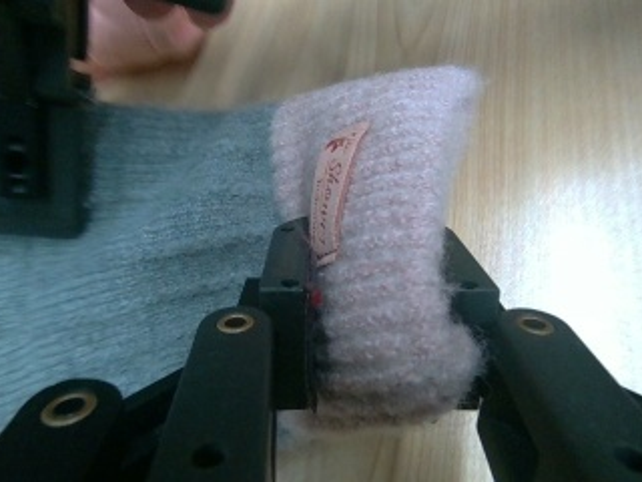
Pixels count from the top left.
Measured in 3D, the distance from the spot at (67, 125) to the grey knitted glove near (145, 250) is 1.8 in.
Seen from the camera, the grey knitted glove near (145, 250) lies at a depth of 5.3 in.
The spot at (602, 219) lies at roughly 5.3 in from the camera.
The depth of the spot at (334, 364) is 3.3 in.
